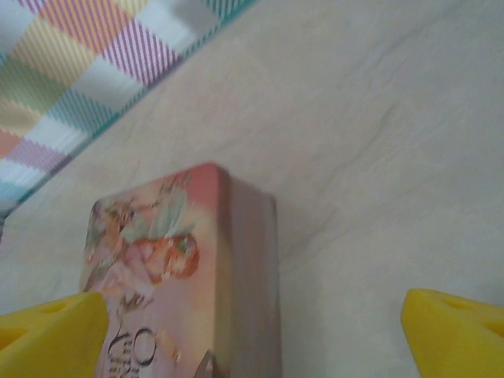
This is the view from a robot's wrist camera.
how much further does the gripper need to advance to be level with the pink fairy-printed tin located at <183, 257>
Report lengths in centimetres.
Something like 11.3 centimetres.
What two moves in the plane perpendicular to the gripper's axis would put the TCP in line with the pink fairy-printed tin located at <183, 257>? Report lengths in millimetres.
Go 50 millimetres to the left and 72 millimetres down.
